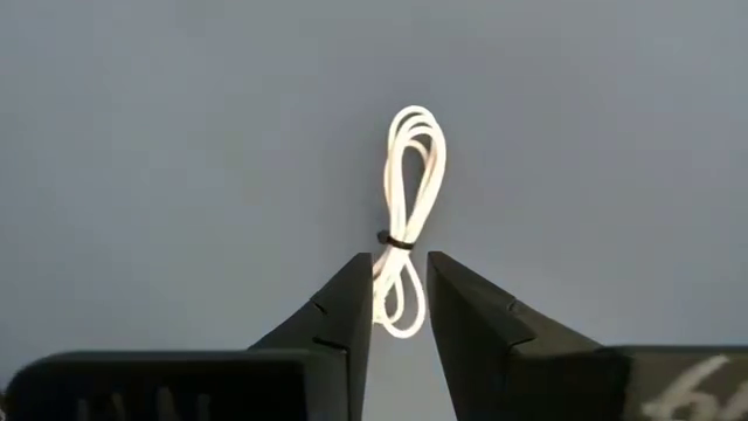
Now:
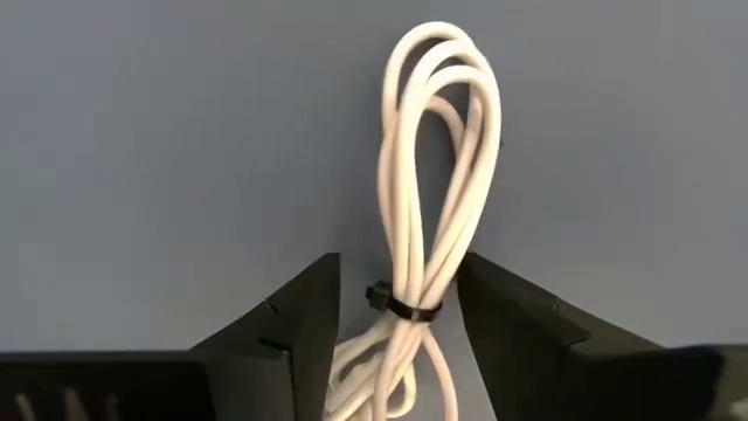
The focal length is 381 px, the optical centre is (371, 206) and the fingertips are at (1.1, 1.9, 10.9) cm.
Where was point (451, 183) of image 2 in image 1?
[420, 177]
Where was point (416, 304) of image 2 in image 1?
[402, 239]
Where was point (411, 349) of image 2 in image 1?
[399, 265]
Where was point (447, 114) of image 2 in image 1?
[419, 147]
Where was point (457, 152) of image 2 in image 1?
[425, 165]
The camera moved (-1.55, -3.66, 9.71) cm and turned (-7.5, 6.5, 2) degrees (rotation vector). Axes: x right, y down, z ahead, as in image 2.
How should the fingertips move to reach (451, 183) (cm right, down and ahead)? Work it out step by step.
Same point in image 1: (420, 177)
Lens distortion: small
With the camera's turn undone = (420, 177) rotated by (7.5, -6.5, -2) degrees = (375, 125)
Parallax in x = 375 - 451 = -76 px
Pixels from centre = 375 - 371 = 4 px
Depth = (focal length * move right - pixels from centre * move ahead) / parallax = (381 * (-1.55) - 4 * 9.71) / (-76) = (-590.55 - 38.84) / (-76) = -629.39 / (-76) = 8.3 cm
Right of the camera = (x - centre x) * depth / focal length = (451 - 371) * 8.3 / 381 = 1.7 cm
Down from the camera = (y - centre y) * depth / focal length = (183 - 206) * 8.3 / 381 = -0.5 cm
From the fingertips = (right, down, depth) - fingertips = (1.7, -0.5, 8.3) - (1.1, 1.9, 10.9) = (0.6, -2.4, -2.6) cm
Between the fingers? no
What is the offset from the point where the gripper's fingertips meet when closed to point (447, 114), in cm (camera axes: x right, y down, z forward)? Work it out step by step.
Same point in image 1: (419, 147)
Lens distortion: small
With the camera's turn undone = (419, 147) rotated by (7.5, -6.5, -2) degrees = (373, 94)
Parallax in x = 373 - 447 = -74 px
Pixels from centre = 373 - 371 = 2 px
Depth = (focal length * move right - pixels from centre * move ahead) / parallax = (381 * (-1.55) - 2 * 9.71) / (-74) = (-590.55 - 19.42) / (-74) = -609.97 / (-74) = 8.2 cm
Right of the camera = (x - centre x) * depth / focal length = (447 - 371) * 8.2 / 381 = 1.6 cm
Down from the camera = (y - centre y) * depth / focal length = (114 - 206) * 8.2 / 381 = -2.0 cm
From the fingertips = (right, down, depth) - fingertips = (1.6, -2.0, 8.2) - (1.1, 1.9, 10.9) = (0.5, -3.9, -2.7) cm
Between the fingers? no
